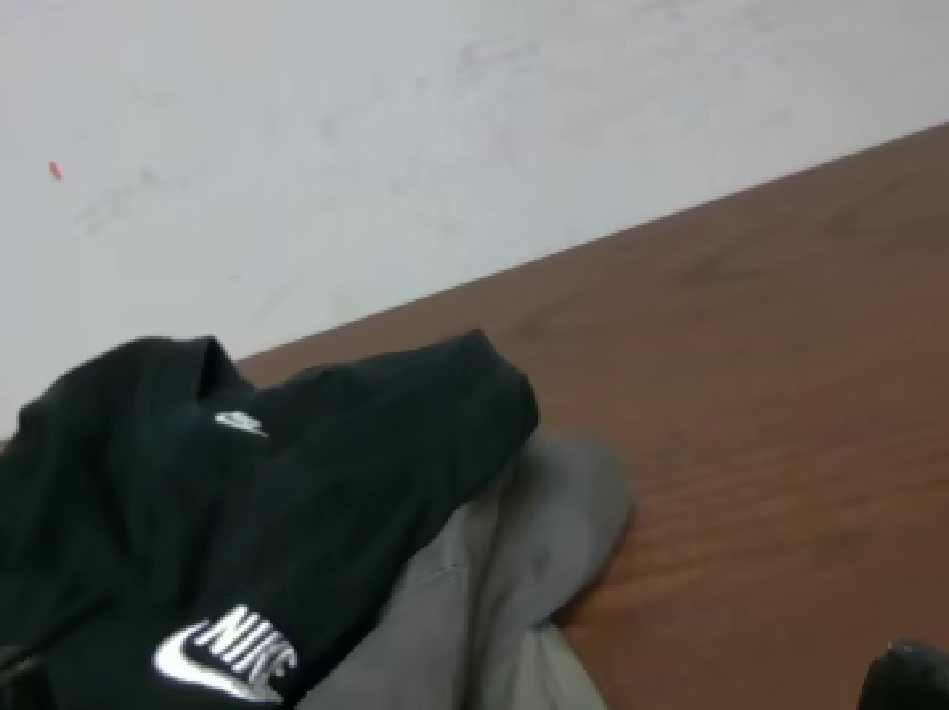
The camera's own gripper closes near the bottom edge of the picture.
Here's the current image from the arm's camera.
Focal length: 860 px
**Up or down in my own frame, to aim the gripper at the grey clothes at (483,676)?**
down

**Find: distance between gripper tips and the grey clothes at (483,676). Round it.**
0.19 m

